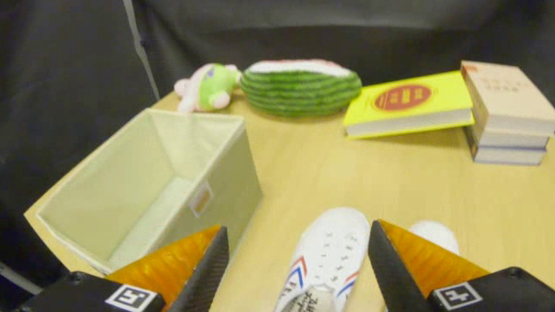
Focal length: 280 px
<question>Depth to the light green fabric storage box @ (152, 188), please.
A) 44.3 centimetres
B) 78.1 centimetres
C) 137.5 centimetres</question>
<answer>A</answer>
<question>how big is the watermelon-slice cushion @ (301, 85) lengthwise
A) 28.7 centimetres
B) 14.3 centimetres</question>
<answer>A</answer>
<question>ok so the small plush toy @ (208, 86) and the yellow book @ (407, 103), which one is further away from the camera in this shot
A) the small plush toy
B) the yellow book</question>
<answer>A</answer>
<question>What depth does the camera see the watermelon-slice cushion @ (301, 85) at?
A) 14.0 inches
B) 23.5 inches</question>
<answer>B</answer>
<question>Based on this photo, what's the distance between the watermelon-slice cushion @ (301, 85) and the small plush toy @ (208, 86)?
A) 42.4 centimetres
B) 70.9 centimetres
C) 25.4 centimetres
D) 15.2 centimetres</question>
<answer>C</answer>
